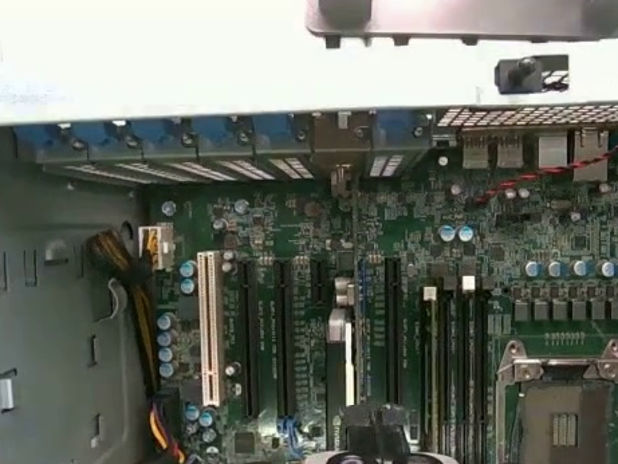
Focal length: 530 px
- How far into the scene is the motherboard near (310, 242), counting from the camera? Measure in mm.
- Approximately 296 mm.
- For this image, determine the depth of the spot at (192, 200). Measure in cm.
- Approximately 30.1 cm.
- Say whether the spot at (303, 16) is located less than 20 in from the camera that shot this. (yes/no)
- Yes.
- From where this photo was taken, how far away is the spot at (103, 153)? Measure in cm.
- Approximately 19.4 cm.
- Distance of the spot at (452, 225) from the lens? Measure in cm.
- Approximately 28.7 cm.
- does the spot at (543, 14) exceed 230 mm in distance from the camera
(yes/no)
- Yes.
